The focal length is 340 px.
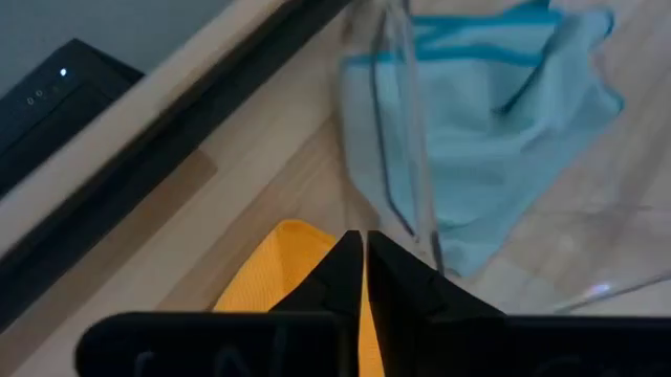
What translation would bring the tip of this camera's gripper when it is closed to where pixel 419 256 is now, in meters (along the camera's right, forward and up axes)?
(0.042, 0.106, -0.022)

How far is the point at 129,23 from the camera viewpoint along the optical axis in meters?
0.17

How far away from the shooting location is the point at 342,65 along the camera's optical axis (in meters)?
0.20

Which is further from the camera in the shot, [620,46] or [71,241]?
[620,46]

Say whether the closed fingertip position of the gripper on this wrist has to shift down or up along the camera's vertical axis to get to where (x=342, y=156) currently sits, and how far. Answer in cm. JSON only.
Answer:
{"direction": "up", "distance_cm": 4.0}

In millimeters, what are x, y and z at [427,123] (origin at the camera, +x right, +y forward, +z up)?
(54, 206, 42)

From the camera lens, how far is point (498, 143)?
0.695ft

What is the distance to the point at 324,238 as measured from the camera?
0.19 metres

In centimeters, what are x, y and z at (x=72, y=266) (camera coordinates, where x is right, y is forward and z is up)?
(-12.5, 15.9, -3.6)

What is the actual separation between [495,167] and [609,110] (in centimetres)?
11.2

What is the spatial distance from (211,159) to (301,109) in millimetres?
57

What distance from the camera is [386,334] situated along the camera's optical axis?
3.30 inches

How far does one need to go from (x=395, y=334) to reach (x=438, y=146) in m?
0.15

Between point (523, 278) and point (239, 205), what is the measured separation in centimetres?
20.3

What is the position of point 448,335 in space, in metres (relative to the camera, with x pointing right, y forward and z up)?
(0.016, 0.050, -0.021)

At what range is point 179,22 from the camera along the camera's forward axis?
0.17 meters

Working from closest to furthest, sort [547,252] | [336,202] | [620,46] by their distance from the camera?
[336,202], [547,252], [620,46]

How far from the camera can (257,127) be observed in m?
0.18

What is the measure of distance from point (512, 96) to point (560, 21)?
0.06 metres

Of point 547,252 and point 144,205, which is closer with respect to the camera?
point 144,205

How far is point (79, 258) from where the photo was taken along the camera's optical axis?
159 millimetres

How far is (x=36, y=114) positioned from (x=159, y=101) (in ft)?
0.18

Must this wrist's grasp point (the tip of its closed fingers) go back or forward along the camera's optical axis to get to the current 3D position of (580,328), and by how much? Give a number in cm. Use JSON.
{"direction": "back", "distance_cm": 7.5}

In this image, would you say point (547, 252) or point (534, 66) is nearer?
point (534, 66)

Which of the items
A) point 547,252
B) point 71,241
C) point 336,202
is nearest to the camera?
point 71,241

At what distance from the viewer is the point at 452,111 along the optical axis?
208mm

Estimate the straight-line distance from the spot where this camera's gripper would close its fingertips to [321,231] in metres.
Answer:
0.09
